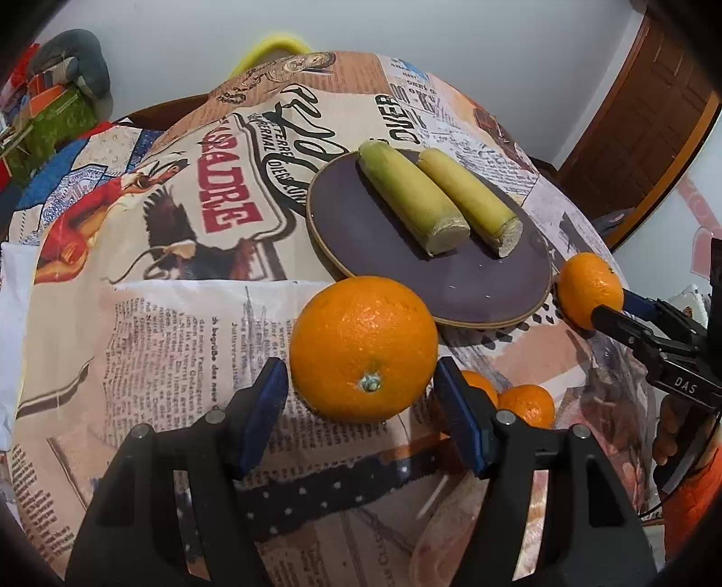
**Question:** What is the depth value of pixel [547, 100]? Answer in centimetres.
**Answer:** I'd say 121.8cm.

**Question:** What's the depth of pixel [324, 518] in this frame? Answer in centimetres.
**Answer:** Estimated at 9.0cm.

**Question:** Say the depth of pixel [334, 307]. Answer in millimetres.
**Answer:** Maybe 96mm.

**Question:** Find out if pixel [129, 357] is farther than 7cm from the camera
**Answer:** Yes.

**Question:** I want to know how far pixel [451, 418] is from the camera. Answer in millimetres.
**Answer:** I'd estimate 85mm.

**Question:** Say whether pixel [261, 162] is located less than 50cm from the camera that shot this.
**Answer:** Yes.

